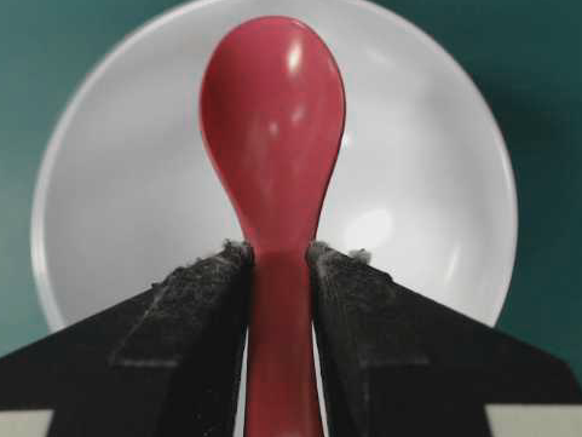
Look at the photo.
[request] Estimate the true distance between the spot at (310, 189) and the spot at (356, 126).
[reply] Somewhere around 5.1 in.
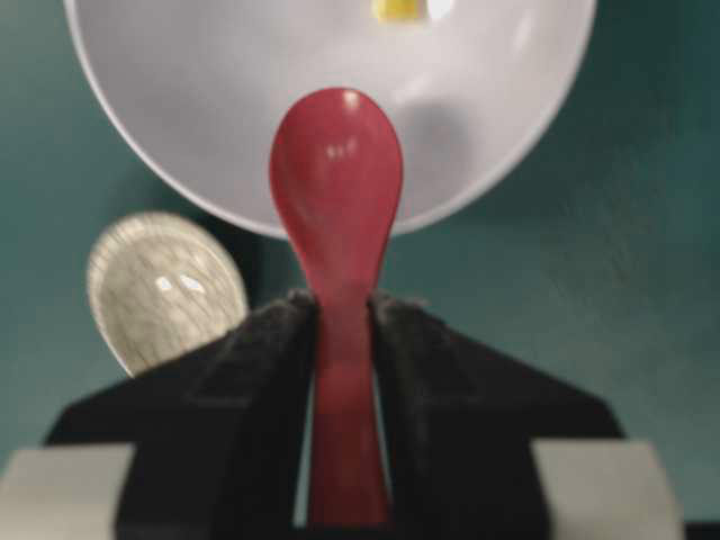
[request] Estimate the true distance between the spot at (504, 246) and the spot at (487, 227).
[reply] Somewhere around 0.4 in.
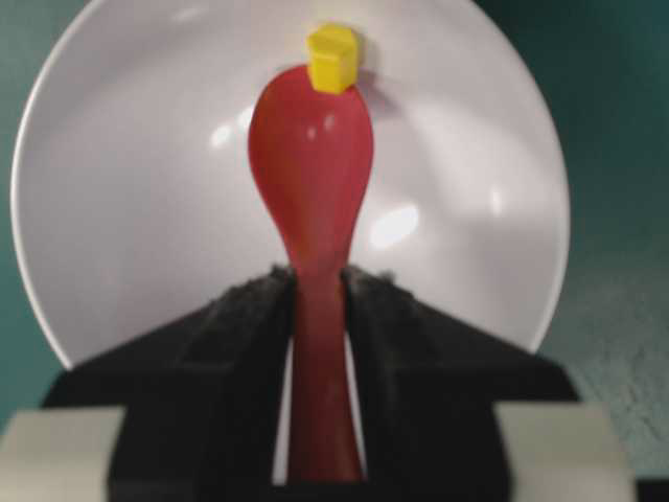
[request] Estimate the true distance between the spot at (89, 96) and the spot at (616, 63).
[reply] Somewhere around 6.8 in.
